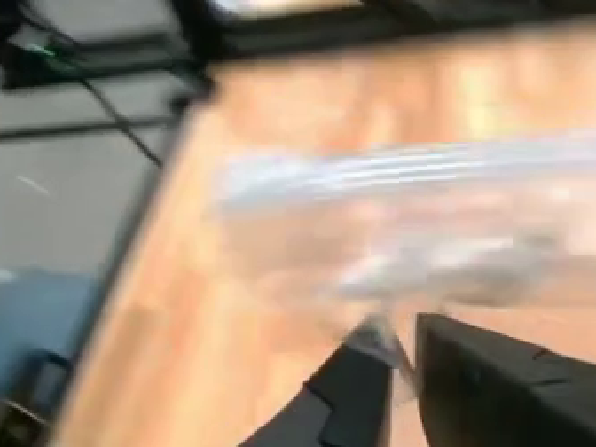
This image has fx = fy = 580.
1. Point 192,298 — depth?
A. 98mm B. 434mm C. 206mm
B
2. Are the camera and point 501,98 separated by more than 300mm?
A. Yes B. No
A
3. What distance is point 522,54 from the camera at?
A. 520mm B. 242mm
A
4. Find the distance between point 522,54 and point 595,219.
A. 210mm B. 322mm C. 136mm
A
